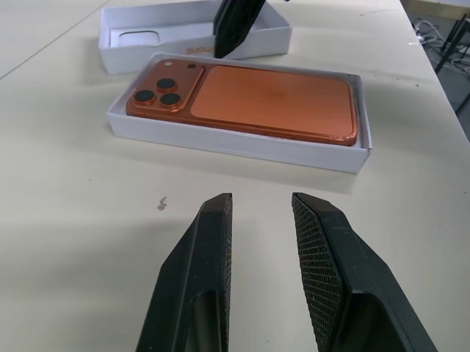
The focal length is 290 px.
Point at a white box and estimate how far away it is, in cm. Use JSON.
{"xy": [340, 158], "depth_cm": 17.8}
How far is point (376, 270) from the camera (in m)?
0.062
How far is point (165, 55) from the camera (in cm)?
24.0
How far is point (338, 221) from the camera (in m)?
0.073
